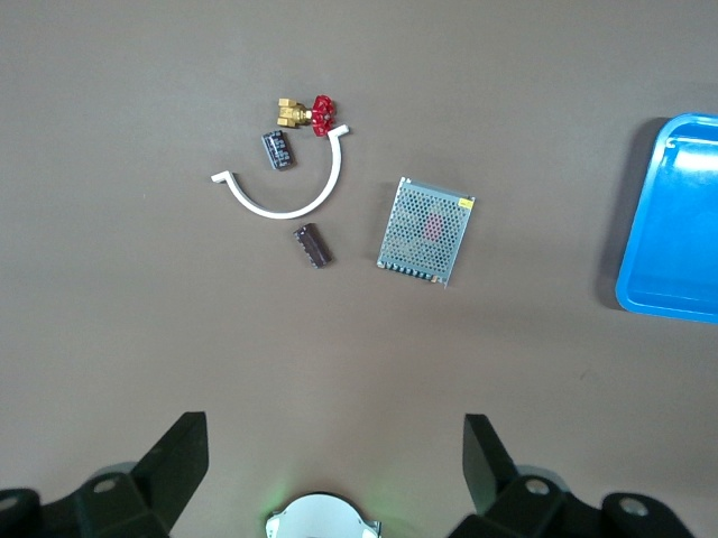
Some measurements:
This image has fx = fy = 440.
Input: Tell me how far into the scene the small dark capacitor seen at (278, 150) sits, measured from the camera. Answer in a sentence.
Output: The depth at the small dark capacitor seen at (278, 150) is 22.9 inches.
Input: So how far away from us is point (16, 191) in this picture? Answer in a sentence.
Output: Point (16, 191) appears at a camera distance of 25.1 inches.
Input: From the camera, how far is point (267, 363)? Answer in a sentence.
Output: Relative to the camera, point (267, 363) sits at a depth of 26.7 inches.
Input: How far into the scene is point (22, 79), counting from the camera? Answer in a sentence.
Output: Point (22, 79) appears at a camera distance of 23.6 inches.
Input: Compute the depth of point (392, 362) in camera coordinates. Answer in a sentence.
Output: The z-distance from the camera to point (392, 362) is 26.2 inches.
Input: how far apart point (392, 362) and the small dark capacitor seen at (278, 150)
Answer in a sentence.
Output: A string stretched from point (392, 362) to the small dark capacitor seen at (278, 150) would measure 13.8 inches.
